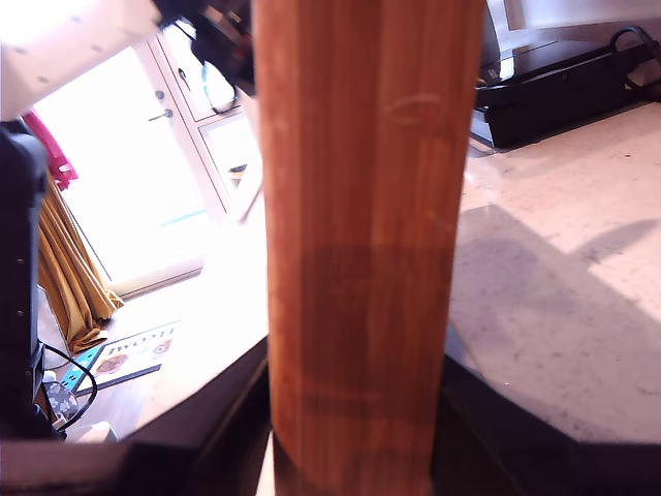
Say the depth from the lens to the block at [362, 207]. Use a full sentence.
From where the picture was taken, the block at [362, 207] is about 8.8 centimeters away.
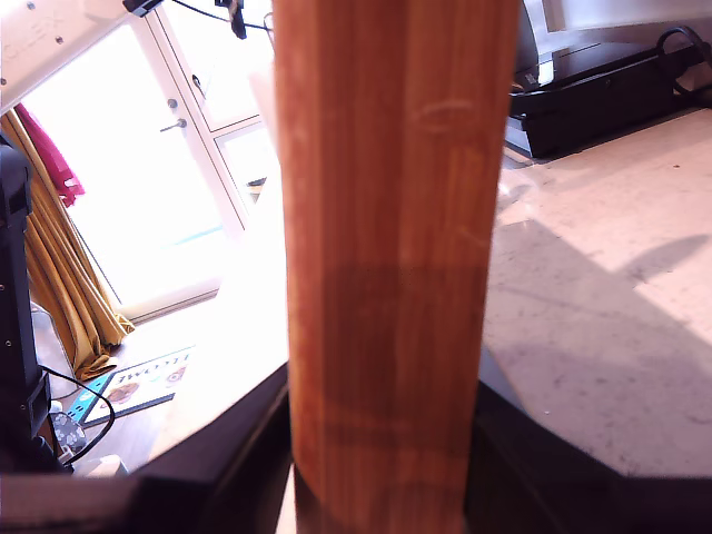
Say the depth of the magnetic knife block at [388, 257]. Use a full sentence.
From where the picture was taken, the magnetic knife block at [388, 257] is about 9.0 centimeters away.
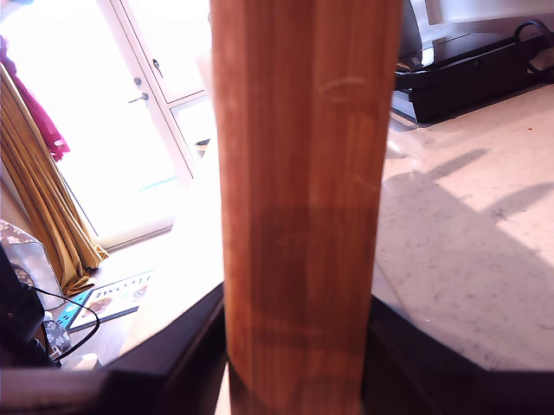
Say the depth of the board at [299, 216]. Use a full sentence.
From where the picture was taken, the board at [299, 216] is about 9.0 centimeters away.
